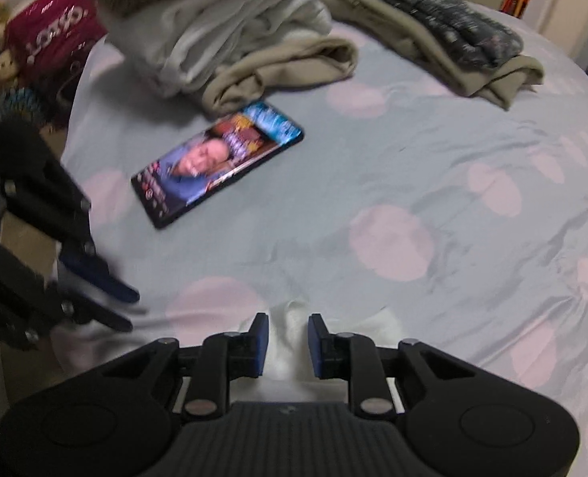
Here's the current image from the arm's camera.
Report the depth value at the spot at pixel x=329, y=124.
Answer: Looks like 29.6 cm.
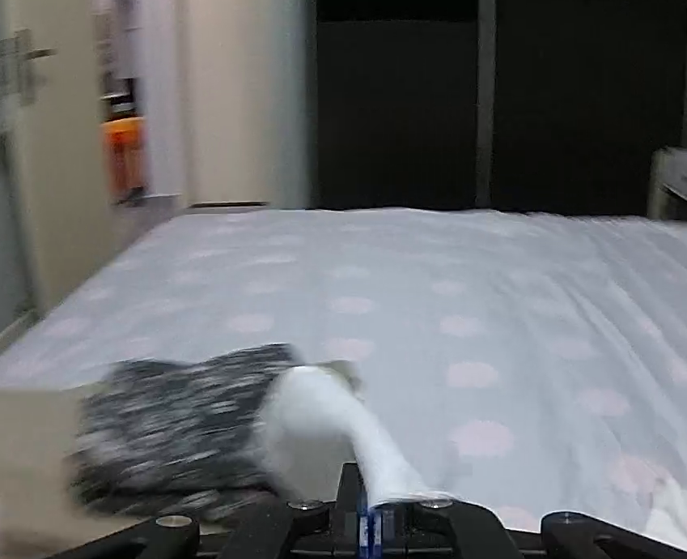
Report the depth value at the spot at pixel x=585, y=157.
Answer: Looks like 230.2 cm.
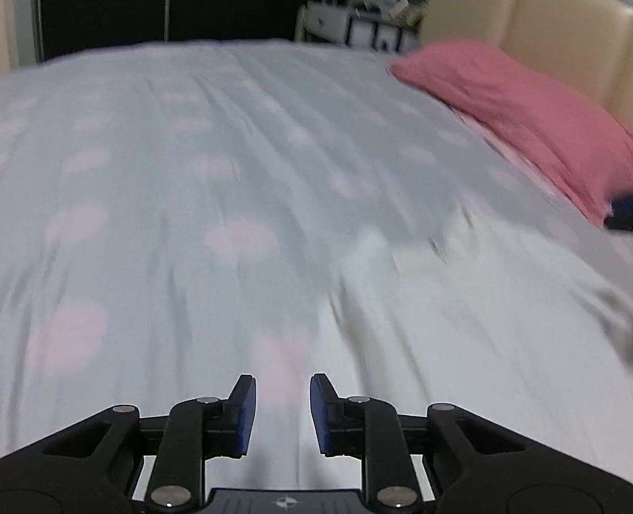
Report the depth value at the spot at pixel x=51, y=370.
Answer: Looks like 22.2 cm.
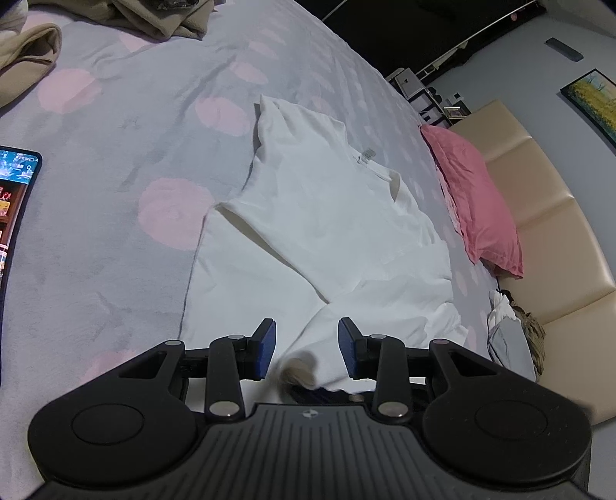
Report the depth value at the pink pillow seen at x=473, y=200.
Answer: Looks like 89.7 cm.
